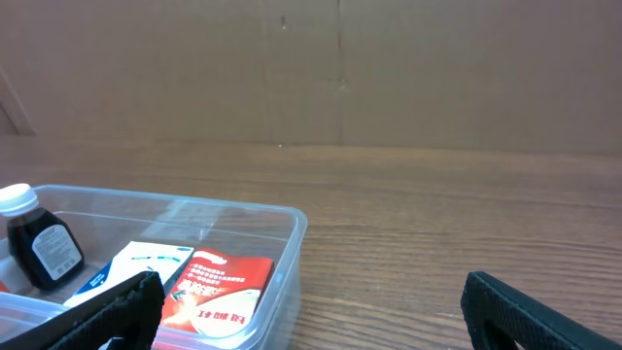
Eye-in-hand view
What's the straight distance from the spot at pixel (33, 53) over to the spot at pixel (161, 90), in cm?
approx 31.9 cm

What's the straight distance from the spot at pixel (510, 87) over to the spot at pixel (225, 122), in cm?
approx 53.8 cm

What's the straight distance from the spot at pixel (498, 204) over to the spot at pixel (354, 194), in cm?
approx 19.6 cm

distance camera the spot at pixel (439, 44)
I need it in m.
That's 0.513 m.

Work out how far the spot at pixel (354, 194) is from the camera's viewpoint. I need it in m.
Depth: 0.476 m.

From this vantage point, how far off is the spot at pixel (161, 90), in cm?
I'd say 67.6 cm.

